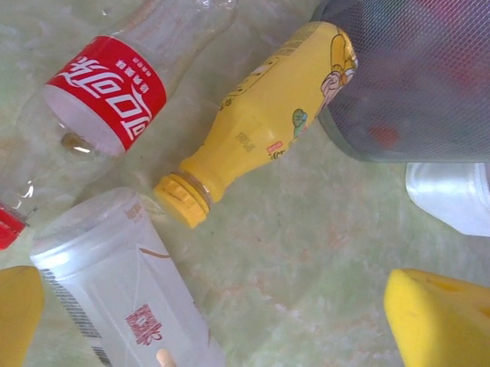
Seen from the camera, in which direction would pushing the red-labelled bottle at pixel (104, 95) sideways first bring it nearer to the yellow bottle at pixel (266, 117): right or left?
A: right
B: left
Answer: A: right
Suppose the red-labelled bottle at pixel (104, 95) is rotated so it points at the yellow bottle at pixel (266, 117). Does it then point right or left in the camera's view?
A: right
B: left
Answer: A: right
